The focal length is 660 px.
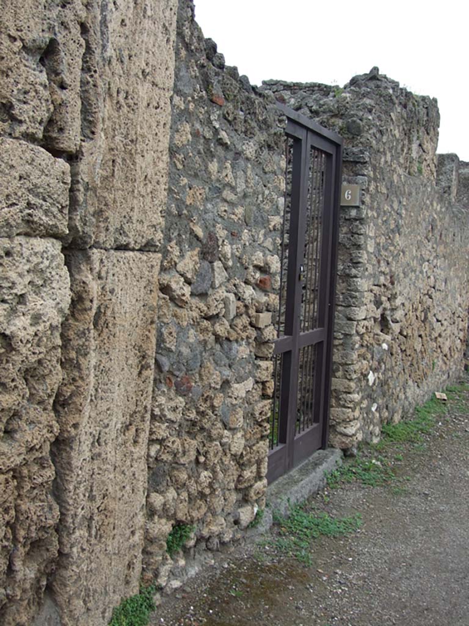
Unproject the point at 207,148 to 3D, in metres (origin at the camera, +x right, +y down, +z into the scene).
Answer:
(-0.12, -0.73, 2.93)

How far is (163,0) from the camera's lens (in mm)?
2459

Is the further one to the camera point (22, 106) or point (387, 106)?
point (387, 106)

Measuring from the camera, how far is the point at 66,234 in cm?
201

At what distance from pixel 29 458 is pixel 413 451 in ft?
14.6

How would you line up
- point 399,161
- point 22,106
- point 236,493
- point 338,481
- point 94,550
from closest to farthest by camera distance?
point 22,106
point 94,550
point 236,493
point 338,481
point 399,161

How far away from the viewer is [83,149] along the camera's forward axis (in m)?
2.04

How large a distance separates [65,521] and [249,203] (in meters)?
1.81

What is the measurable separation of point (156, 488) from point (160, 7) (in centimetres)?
189

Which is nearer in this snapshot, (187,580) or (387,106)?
(187,580)

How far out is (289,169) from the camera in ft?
19.6

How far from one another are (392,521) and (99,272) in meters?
2.93

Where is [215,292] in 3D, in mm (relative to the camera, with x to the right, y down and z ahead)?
(-89, -95, 3047)

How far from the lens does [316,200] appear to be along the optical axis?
510cm

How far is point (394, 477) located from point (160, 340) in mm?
3061

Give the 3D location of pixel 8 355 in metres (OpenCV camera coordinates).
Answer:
(-0.62, 0.12, 1.81)

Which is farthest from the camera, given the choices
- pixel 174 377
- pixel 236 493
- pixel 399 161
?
pixel 399 161

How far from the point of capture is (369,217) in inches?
211

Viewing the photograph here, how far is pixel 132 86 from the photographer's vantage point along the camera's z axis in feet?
7.57

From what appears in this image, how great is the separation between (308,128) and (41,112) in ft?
9.64

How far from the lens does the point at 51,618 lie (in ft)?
7.24

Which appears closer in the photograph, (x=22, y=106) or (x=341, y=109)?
(x=22, y=106)

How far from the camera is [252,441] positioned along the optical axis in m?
3.52
